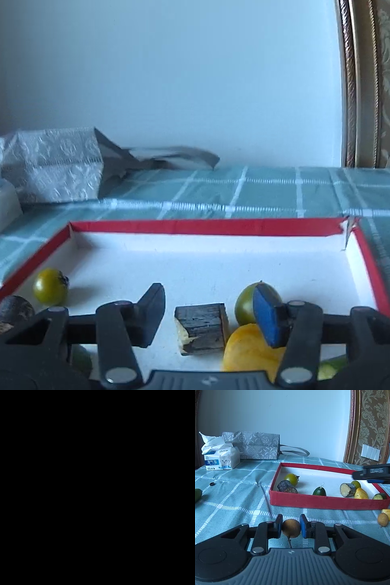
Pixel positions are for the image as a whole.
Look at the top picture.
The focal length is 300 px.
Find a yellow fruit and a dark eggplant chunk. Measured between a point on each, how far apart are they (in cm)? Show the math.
Yellow fruit: pixel (248, 349), depth ≈ 16.7 cm
Dark eggplant chunk: pixel (201, 329), depth ≈ 18.0 cm
Offset across the image ≈ 2.9 cm
Depth offset = 18.0 − 16.7 = 1.3 cm
Distance = √(offset across the image² + depth offset²) = √(2.9² + 1.3²) = 3.2 cm
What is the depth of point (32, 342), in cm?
7.2
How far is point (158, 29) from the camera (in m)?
0.593
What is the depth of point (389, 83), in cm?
46.9
